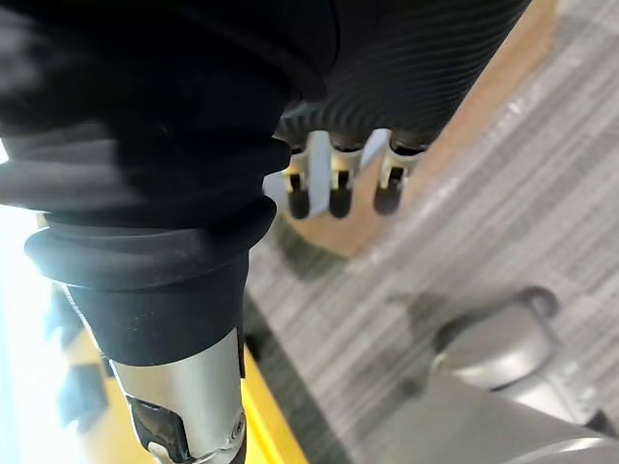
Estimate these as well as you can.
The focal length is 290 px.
What depth would a depth sensor at the camera report for pixel (447, 86)?
Answer:
8.5 centimetres.
What depth would a depth sensor at the camera report for pixel (391, 143)?
Answer:
12.9 centimetres.
What depth would a depth sensor at the camera report for pixel (598, 26)?
Answer:
47.1 centimetres.
What depth would a depth sensor at the camera report for pixel (542, 54)?
Answer:
50.0 centimetres.
What depth would a depth sensor at the camera report for pixel (296, 263)?
Answer:
64.8 centimetres.
